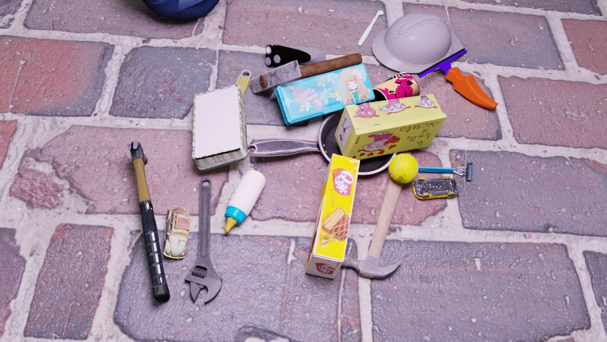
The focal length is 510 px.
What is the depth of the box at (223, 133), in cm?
113.4
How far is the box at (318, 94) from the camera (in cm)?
123.5
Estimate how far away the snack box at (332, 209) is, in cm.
104.1
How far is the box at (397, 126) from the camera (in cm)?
113.0
